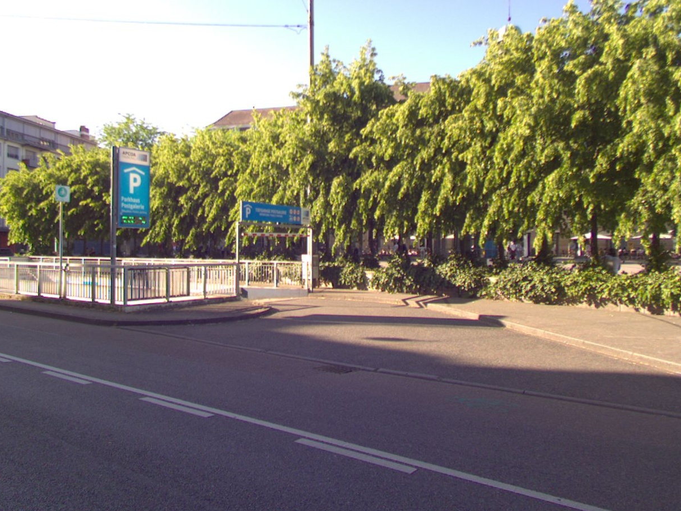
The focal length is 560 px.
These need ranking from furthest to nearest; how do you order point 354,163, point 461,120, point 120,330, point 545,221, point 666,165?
point 354,163, point 461,120, point 545,221, point 666,165, point 120,330

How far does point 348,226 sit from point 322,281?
296cm

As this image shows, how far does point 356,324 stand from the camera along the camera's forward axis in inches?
474

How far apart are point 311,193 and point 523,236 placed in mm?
7354

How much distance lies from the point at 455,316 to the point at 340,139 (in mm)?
8431

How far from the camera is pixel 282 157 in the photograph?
19915 mm

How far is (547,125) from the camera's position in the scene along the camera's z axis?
1353 centimetres

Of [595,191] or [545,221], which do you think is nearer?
[595,191]

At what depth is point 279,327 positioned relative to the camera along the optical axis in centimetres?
1162

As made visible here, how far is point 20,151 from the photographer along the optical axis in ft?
223

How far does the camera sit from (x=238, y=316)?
493 inches

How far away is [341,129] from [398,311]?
8076mm

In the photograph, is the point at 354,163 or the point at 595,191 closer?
the point at 595,191

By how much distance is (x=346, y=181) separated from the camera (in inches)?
758

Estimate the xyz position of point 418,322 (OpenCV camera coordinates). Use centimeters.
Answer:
(161, 137, 1235)

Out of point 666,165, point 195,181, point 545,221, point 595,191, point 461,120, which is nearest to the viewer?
point 666,165

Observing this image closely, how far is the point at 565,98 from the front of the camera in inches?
546

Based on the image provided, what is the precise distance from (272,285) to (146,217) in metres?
9.90

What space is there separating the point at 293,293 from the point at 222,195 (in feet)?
27.6

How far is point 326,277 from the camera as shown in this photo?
842 inches

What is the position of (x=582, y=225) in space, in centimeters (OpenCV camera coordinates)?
(564, -71, 1432)

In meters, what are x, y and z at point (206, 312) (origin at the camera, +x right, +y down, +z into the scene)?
(-3.23, 1.34, 13.25)

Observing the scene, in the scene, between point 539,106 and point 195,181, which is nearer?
point 539,106
